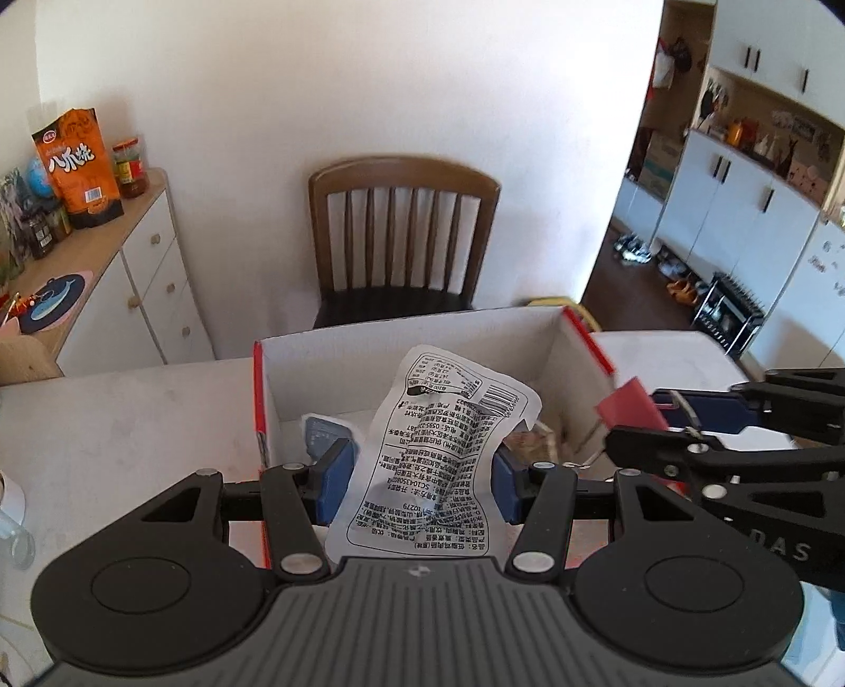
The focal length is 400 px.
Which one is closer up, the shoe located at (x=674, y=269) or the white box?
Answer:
the white box
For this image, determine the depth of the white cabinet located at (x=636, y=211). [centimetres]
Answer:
234.0 cm
